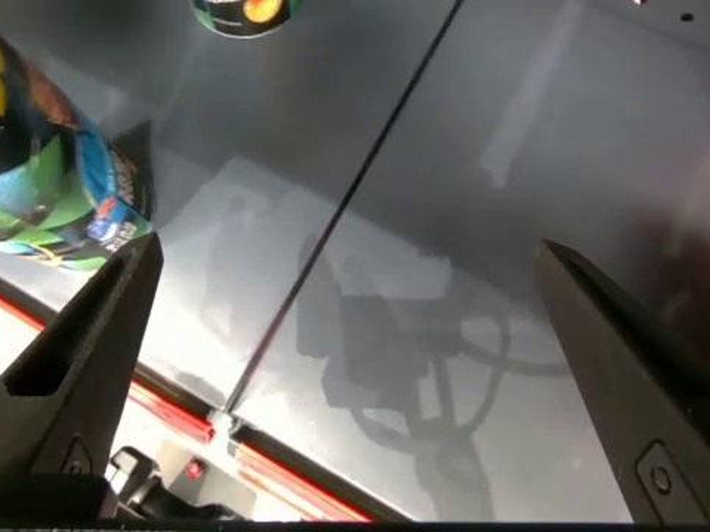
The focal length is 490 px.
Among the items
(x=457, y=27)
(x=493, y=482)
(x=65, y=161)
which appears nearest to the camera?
(x=65, y=161)

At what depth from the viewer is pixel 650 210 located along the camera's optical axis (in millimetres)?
279

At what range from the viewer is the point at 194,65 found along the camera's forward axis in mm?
285

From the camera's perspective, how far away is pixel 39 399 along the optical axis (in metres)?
0.069

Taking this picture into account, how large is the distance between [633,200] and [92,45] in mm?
330

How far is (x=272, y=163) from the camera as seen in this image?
274mm

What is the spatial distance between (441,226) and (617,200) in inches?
3.90

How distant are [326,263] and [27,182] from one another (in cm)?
14.8

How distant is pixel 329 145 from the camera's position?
0.912 ft

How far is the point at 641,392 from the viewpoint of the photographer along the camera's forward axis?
0.085 meters

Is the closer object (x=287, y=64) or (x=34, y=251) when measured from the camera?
(x=34, y=251)

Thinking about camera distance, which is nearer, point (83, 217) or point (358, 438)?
point (83, 217)

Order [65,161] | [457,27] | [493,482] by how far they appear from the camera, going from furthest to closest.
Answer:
[457,27]
[493,482]
[65,161]

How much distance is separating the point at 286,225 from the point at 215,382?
0.298 ft

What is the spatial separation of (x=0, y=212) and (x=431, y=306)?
0.633 feet

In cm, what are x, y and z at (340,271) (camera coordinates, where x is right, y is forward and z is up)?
(-0.8, 26.0, -0.3)

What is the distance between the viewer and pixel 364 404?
0.796 feet

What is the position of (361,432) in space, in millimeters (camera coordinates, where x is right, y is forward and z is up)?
(3, 239, -82)

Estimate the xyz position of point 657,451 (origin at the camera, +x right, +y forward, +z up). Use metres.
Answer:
(0.048, 0.082, -0.030)

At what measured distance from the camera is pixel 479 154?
0.282 m

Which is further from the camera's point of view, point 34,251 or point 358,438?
point 358,438

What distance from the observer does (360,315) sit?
0.835 feet

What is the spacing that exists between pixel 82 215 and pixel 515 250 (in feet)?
0.692
